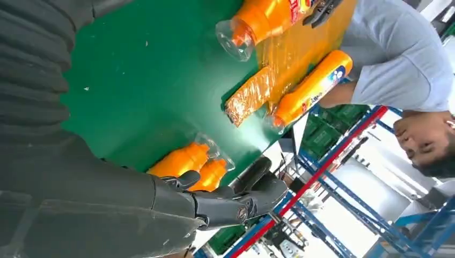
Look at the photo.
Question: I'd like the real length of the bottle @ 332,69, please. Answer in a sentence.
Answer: The overall length of the bottle @ 332,69 works out to 0.264 m.

